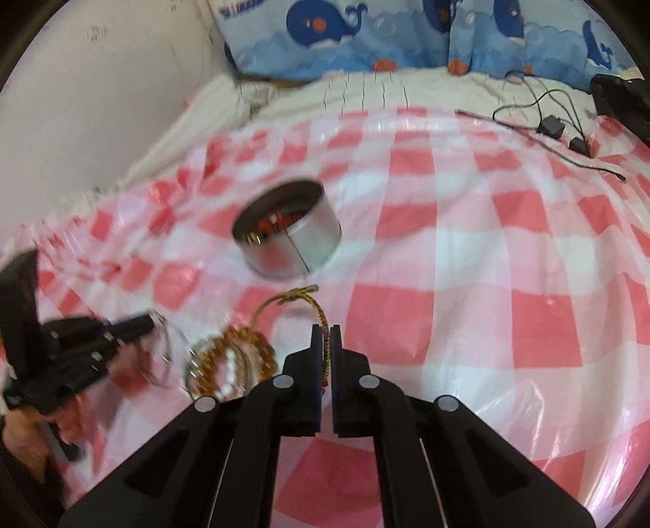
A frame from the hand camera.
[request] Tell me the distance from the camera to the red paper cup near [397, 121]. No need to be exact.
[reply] no red paper cup in view
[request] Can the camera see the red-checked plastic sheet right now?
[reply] yes
